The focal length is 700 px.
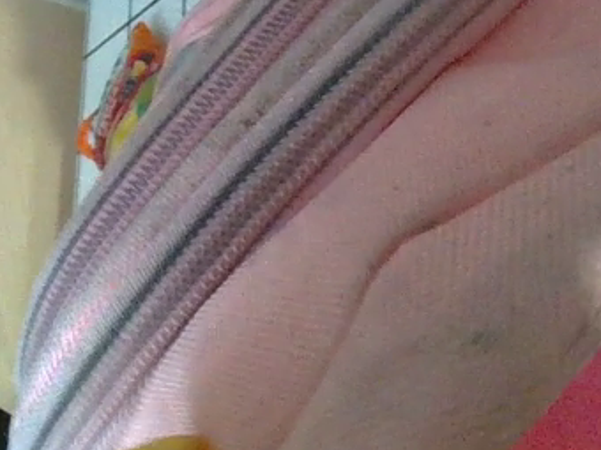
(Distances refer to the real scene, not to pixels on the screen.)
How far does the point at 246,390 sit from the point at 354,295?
0.72 inches

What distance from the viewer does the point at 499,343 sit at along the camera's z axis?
76 mm

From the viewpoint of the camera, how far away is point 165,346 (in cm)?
9.8

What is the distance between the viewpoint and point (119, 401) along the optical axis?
102 millimetres

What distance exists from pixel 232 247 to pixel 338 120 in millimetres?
23

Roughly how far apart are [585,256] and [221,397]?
47 millimetres

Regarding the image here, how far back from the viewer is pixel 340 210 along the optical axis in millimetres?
94

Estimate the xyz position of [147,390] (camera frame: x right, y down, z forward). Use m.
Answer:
(-0.022, 0.024, 0.099)

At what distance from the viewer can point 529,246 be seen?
0.257 feet

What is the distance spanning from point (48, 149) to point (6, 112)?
2.32 inches

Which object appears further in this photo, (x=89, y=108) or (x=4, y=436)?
(x=89, y=108)

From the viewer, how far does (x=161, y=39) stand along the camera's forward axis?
1.852 feet

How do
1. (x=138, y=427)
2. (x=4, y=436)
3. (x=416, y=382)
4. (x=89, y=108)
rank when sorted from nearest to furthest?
(x=416, y=382) → (x=138, y=427) → (x=4, y=436) → (x=89, y=108)

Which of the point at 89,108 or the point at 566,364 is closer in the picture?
the point at 566,364

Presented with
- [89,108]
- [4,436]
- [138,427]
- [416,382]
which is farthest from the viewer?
[89,108]

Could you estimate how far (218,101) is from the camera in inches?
4.16

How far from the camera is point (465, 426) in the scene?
0.07m

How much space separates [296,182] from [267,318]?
20 mm

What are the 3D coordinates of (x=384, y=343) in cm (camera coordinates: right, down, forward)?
(0.9, 1.3, 7.9)

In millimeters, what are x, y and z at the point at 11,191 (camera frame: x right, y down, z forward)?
(-307, -36, 725)

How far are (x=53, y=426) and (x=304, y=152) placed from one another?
60mm

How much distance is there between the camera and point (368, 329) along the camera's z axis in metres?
0.08
